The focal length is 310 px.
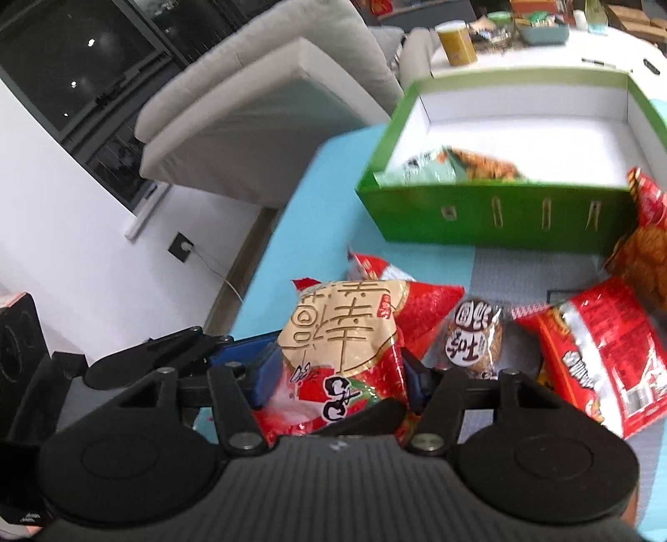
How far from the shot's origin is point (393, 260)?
0.276m

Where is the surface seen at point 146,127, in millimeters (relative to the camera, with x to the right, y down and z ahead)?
(-455, -359, 574)

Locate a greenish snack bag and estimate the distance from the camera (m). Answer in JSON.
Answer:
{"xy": [454, 165], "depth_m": 0.221}

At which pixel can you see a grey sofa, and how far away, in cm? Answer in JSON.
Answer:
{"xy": [258, 112], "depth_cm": 42.9}

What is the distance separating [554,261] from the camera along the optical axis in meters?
0.194

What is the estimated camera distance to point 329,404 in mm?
113

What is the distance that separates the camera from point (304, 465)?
0.049m

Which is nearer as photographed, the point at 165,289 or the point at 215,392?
the point at 215,392

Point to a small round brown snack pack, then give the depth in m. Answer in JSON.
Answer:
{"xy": [475, 337], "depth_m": 0.176}

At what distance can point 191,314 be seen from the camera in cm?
107.1

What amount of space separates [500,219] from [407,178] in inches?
3.08

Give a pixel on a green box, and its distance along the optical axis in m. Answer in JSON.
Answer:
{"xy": [496, 217], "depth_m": 0.205}

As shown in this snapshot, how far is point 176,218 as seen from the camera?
1019mm

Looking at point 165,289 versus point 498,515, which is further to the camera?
point 165,289

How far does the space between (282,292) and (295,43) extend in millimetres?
352

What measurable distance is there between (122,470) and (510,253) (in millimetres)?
260

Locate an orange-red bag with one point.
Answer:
[646, 250]

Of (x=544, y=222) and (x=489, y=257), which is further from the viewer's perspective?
(x=489, y=257)

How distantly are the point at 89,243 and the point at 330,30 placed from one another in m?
0.897

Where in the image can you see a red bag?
(600, 359)

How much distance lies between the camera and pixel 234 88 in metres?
0.411

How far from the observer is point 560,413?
0.056 meters

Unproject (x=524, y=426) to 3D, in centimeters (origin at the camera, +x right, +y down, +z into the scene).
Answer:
(4.2, 3.4, 5.5)
